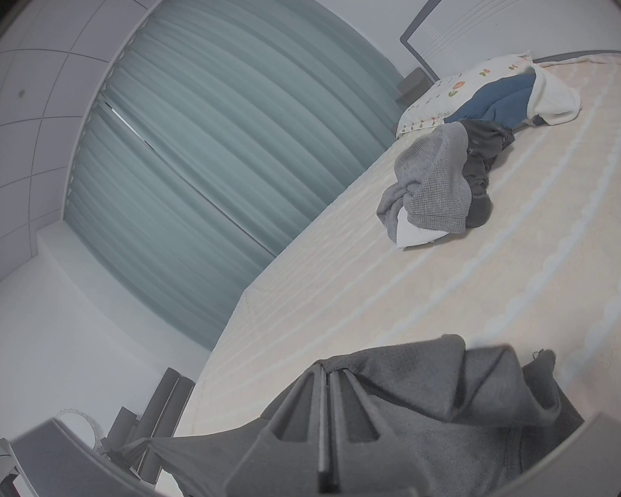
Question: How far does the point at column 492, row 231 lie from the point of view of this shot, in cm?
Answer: The depth is 19.3 centimetres.

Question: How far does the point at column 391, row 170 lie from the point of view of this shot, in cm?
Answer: The depth is 68.5 centimetres.

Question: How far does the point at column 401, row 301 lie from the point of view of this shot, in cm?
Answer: The depth is 24.8 centimetres.

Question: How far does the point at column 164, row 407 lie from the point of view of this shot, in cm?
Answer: The depth is 131.0 centimetres.

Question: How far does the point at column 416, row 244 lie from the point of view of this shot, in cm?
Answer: The depth is 28.2 centimetres.

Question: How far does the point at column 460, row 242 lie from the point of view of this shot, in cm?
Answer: The depth is 22.9 centimetres.

